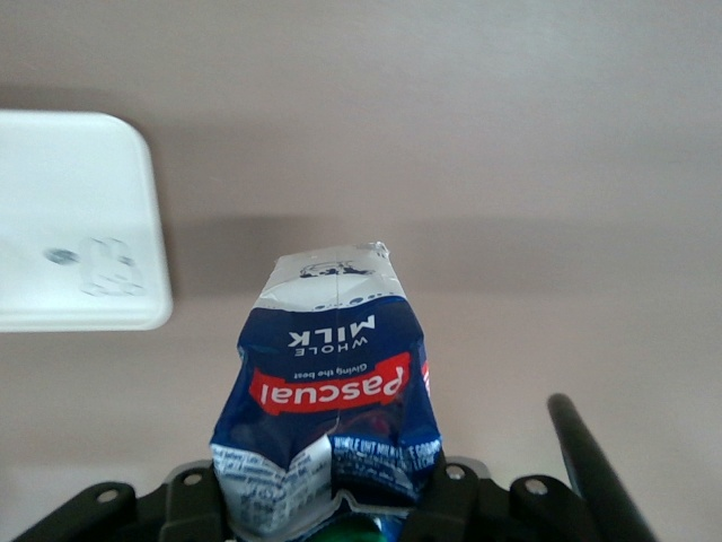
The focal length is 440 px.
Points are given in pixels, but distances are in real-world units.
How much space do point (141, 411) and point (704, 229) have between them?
0.686 m

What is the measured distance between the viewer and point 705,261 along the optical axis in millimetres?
500

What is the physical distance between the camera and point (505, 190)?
447 millimetres

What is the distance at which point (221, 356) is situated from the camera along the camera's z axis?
50.1 cm

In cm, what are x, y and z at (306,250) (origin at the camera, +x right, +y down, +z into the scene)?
(-6.0, -2.4, 45.7)

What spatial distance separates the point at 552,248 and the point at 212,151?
0.367 metres

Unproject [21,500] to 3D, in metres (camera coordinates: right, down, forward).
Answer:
(-0.448, 0.299, 0.569)

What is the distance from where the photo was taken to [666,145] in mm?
441

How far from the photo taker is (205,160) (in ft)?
1.354

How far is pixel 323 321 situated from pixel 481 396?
44.2cm

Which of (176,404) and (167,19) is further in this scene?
(176,404)

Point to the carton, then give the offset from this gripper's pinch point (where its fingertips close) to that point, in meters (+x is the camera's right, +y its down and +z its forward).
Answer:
(332, 379), offset (0.001, -0.027, -0.031)

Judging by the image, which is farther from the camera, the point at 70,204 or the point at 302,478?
the point at 70,204

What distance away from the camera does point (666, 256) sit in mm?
493

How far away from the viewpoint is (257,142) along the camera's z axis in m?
0.410

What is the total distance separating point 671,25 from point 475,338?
0.359 meters

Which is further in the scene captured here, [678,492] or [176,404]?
[678,492]

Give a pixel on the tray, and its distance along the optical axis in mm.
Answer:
(79, 204), 415 mm

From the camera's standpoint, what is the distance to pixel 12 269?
43.6 cm
